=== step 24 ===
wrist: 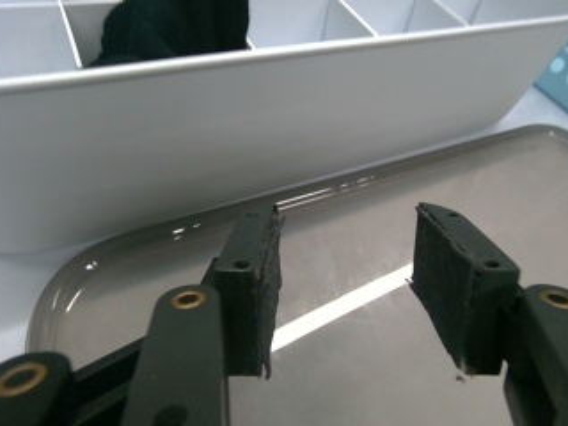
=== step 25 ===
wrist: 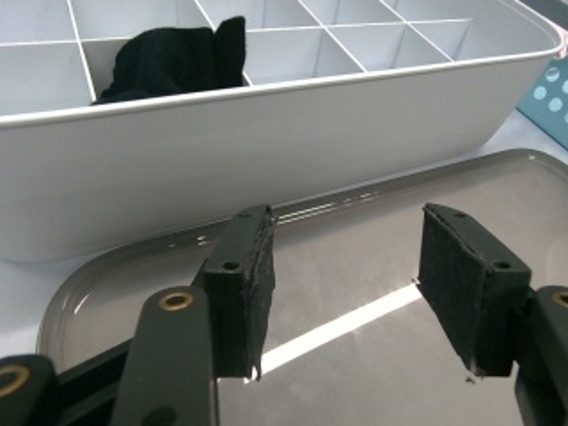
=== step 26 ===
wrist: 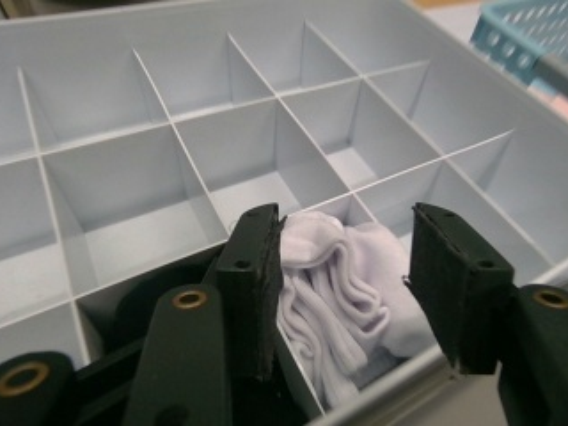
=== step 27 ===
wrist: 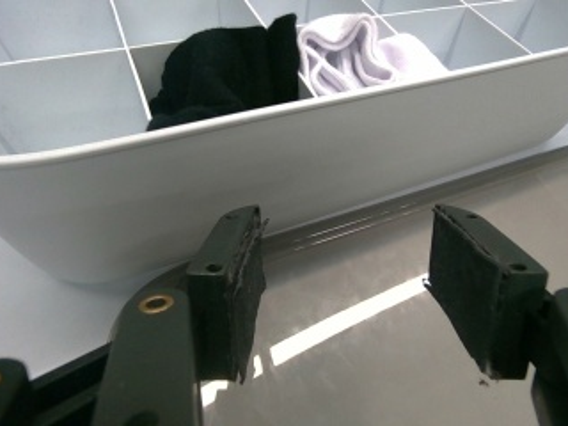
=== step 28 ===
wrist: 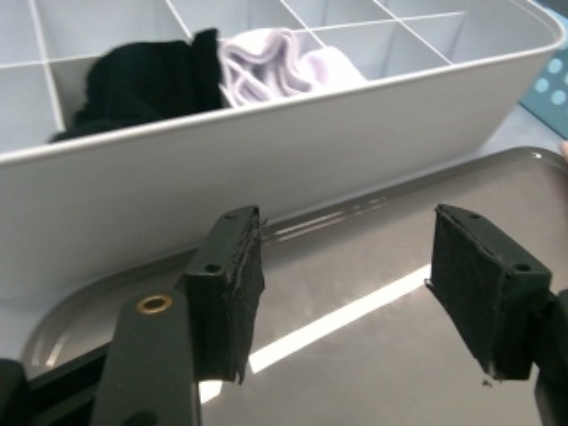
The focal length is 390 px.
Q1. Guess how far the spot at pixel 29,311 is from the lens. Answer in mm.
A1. 152 mm

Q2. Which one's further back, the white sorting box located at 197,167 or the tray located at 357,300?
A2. The tray

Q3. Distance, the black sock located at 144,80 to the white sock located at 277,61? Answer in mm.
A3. 58 mm

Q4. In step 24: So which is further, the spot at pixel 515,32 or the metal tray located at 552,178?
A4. The metal tray located at 552,178

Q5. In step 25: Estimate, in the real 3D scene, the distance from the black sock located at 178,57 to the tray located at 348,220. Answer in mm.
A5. 110 mm

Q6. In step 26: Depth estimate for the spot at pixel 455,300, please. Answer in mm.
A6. 73 mm

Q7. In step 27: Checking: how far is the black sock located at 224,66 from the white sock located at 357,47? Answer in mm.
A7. 60 mm

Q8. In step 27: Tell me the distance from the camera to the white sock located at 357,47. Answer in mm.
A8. 165 mm

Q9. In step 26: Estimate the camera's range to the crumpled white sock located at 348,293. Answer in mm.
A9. 144 mm

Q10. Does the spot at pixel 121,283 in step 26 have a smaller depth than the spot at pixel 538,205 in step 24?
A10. Yes

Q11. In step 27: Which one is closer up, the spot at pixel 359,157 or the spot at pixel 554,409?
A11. The spot at pixel 554,409

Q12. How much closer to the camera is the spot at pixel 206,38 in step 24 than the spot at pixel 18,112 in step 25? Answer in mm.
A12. 28 mm

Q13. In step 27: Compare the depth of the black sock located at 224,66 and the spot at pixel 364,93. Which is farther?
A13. The black sock located at 224,66

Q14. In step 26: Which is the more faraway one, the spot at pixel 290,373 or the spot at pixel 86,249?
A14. The spot at pixel 86,249

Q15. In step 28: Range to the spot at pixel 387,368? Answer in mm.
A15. 151 mm

